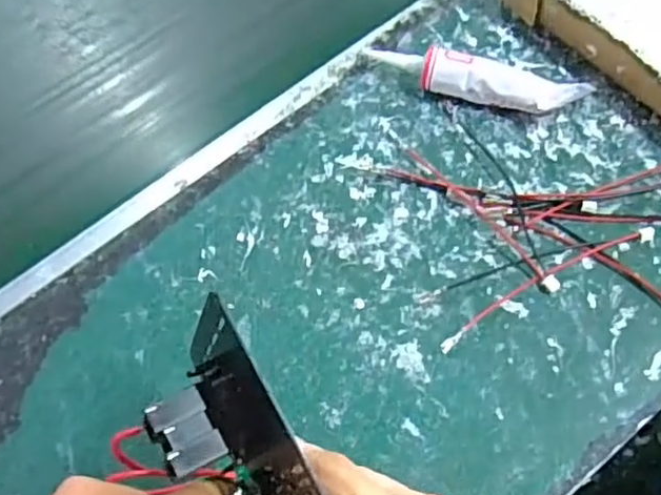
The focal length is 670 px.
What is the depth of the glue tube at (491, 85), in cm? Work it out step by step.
Edge pixels: (360, 50), (577, 100)
True span ≈ 13.3 cm
Span in the image = √((577 - 360)² + (100 - 50)²) = 223 px
Depth = focal length × true span / span in the image = 670 × 13.3 / 223 = 40.0 cm
